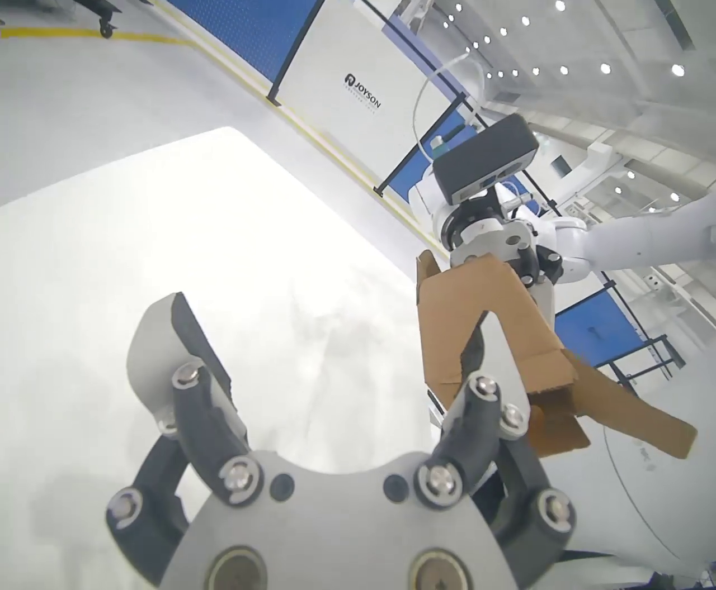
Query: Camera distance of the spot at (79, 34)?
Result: Approx. 1.4 m.
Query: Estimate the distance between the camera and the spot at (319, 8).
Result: Approx. 2.1 m.
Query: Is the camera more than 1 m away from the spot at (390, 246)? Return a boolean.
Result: True
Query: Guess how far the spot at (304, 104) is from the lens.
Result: Approx. 2.7 m.
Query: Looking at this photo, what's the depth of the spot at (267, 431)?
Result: Approx. 0.3 m.
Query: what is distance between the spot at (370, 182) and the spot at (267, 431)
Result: Approx. 3.1 m.
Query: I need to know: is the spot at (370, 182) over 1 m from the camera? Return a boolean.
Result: True
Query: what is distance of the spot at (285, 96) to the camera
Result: Approx. 2.7 m.
